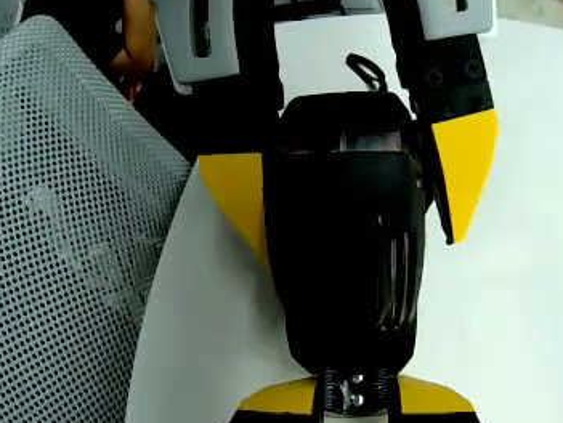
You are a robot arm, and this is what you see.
Query: Tell which is farther away: the point at (534, 268) or the point at (361, 66).
Result: The point at (361, 66)
Query: How much more distant than the point at (395, 175) is the point at (127, 117)?
Result: Roughly 13.2 cm
Query: Length of the straight line joining the point at (127, 117) and the point at (557, 66)?
Result: Roughly 39.8 cm
Query: is the point at (461, 191) nearer to camera compared to the point at (534, 212)
Result: Yes
